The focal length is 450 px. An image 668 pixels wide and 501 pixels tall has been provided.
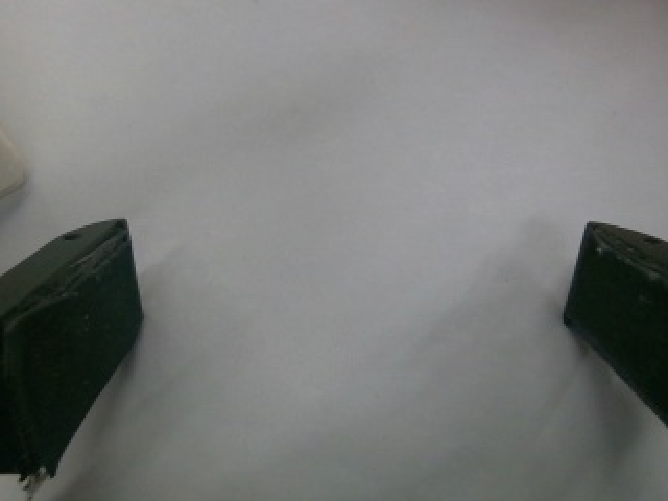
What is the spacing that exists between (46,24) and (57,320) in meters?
0.109

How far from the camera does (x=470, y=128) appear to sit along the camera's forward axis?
0.121 metres

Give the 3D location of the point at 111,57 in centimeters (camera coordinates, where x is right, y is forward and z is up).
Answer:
(-6.2, 12.4, 5.4)

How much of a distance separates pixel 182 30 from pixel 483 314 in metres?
0.113

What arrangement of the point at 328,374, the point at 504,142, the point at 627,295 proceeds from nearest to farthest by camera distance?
the point at 627,295
the point at 328,374
the point at 504,142

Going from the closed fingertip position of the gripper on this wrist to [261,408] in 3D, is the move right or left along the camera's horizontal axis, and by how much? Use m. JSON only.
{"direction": "left", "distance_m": 0.022}

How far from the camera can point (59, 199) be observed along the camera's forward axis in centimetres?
10.6

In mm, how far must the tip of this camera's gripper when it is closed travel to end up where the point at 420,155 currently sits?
31

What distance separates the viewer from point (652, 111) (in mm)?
127

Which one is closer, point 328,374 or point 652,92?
point 328,374

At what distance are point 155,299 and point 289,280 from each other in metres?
0.029

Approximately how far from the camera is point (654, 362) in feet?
0.229

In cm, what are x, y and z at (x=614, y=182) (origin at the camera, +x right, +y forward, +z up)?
(7.2, 11.7, 1.7)

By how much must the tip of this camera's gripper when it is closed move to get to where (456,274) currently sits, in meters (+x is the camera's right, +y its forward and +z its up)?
(0.021, -0.008, -0.003)

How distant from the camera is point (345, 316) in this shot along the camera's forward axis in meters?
0.099

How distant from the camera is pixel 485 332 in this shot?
99mm

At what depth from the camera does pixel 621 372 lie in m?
0.078

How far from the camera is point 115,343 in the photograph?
7.9 centimetres

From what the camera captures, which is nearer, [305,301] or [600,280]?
[600,280]

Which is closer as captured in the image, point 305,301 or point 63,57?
point 305,301

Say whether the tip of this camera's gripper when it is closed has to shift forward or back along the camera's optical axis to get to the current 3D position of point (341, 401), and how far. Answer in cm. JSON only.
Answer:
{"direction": "back", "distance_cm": 2.0}

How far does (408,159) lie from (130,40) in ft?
0.281

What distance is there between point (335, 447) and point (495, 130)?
0.291 feet

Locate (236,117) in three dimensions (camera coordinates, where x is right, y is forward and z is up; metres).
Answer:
(-0.025, 0.118, 0.035)

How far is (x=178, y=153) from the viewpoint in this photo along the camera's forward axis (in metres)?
0.113

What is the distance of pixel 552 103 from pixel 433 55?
0.036 meters

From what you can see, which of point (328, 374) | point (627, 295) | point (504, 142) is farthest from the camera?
point (504, 142)
